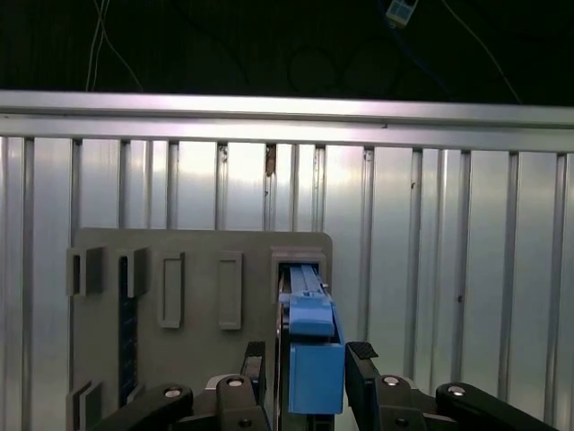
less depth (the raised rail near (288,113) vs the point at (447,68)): the raised rail near (288,113)
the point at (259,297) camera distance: 281mm
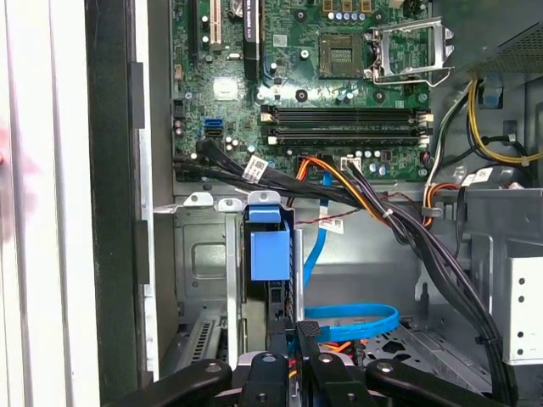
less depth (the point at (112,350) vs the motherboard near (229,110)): the point at (112,350)
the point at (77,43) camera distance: 322mm
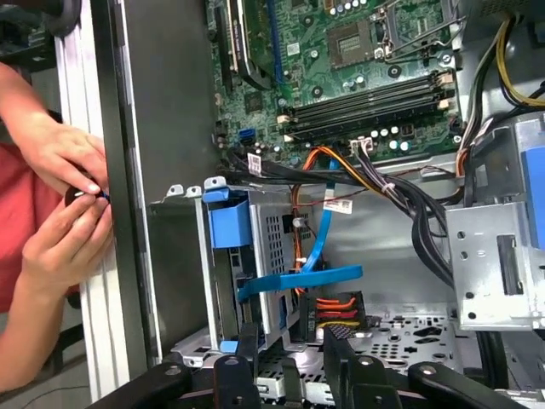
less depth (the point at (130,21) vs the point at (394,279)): the point at (130,21)
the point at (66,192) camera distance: 450mm
